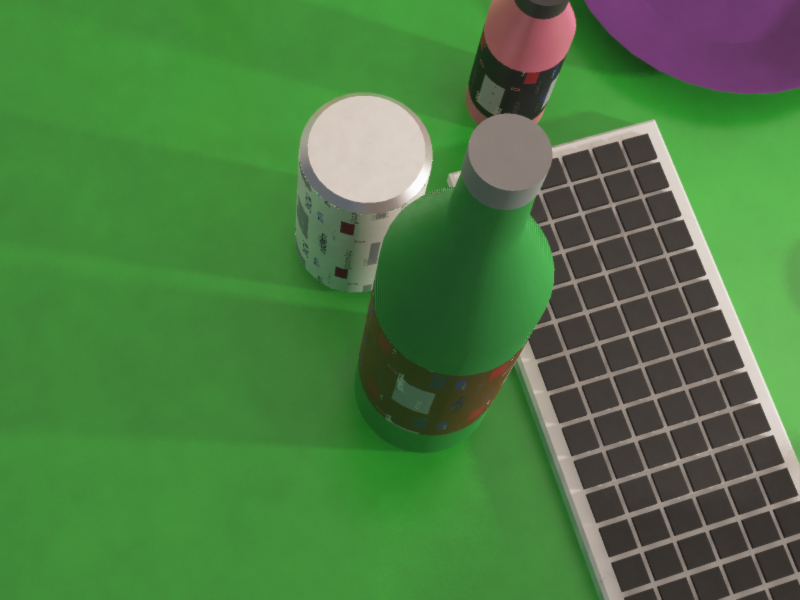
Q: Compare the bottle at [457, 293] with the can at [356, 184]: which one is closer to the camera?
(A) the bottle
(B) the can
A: A
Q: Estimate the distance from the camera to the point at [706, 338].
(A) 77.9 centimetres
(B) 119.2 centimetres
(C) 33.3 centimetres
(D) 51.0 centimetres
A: A
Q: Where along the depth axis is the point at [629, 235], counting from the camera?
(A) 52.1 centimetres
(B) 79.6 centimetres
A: B
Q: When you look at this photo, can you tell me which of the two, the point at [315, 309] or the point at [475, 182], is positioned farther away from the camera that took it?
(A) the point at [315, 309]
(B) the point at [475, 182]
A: A
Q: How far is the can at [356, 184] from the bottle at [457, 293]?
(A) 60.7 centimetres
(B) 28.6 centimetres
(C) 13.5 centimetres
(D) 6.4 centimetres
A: C
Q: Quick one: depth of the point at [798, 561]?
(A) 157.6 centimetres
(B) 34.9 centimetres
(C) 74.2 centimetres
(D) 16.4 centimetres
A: C
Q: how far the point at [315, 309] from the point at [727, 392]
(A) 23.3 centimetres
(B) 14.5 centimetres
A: A
